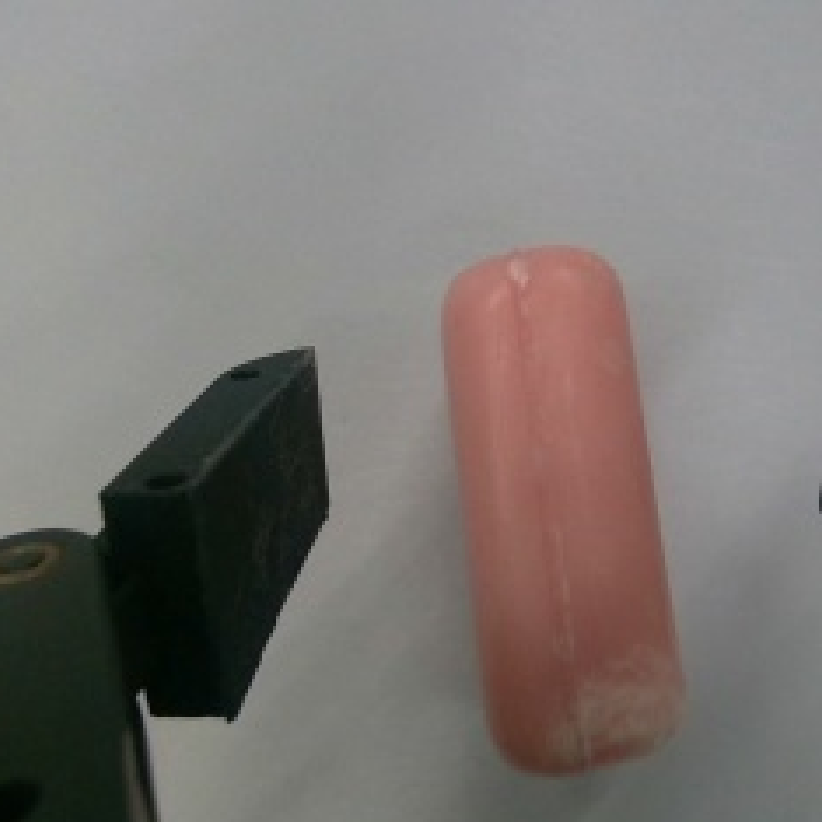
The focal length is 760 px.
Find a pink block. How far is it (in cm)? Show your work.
Position in the image: (575, 638)
Opposite edges: (517, 252), (595, 764)
Size in pixels = sqrt((595 - 517)^2 + (764 - 252)^2) = 518 px
True size: about 7.5 cm
Distance = focal length * true size / size in pixels = 760 * 7.5 / 518 = 11.0 cm
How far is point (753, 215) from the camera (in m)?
0.175
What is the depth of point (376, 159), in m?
0.175
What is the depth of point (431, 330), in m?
0.168
